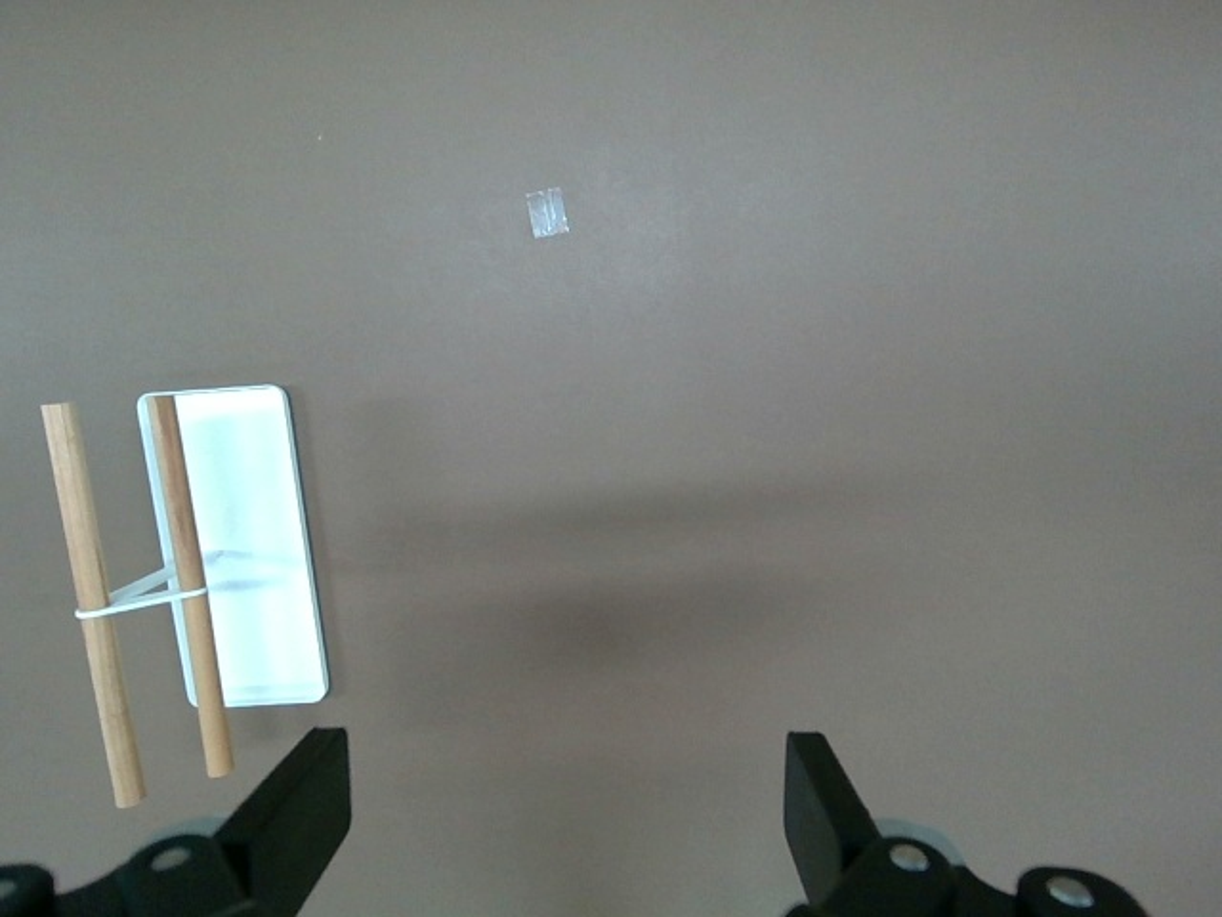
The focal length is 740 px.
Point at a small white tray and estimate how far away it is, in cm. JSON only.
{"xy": [239, 449], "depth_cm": 54.0}
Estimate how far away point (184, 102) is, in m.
0.505
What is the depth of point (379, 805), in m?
0.585
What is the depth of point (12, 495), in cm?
54.9
